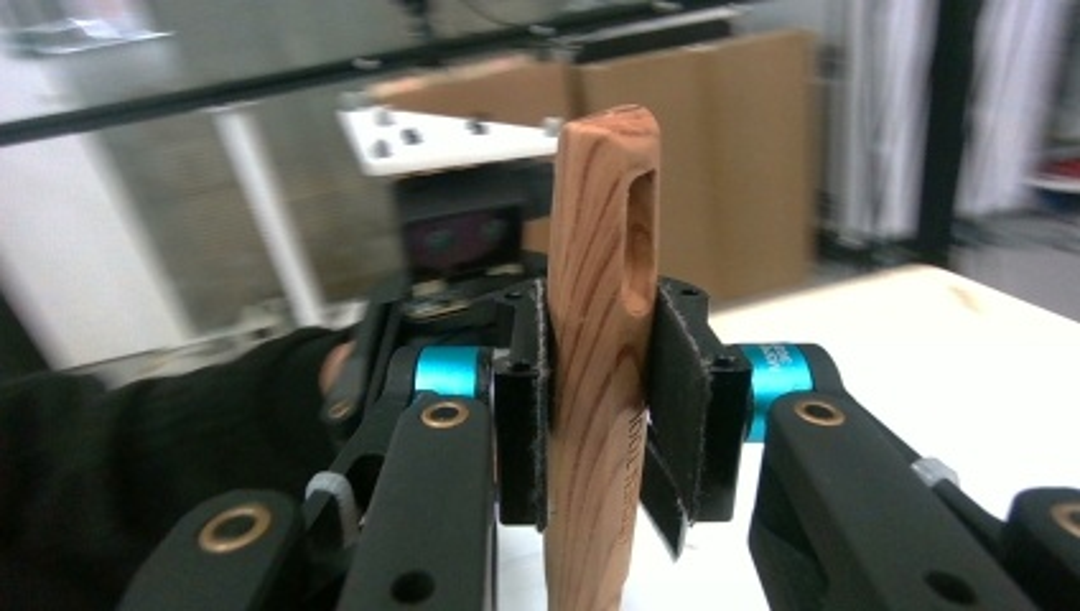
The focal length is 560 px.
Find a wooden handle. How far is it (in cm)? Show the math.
Location: (602, 258)
Edge pixels: (557, 358), (643, 359)
Size in the image = √((643 - 557)² + (359 - 358)²) = 86 px
True size ≈ 1.4 cm
Depth = focal length × true size / size in the image = 560 × 1.4 / 86 = 9.1 cm
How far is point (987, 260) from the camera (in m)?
1.993
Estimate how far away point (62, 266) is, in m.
2.469
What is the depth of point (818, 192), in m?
2.077
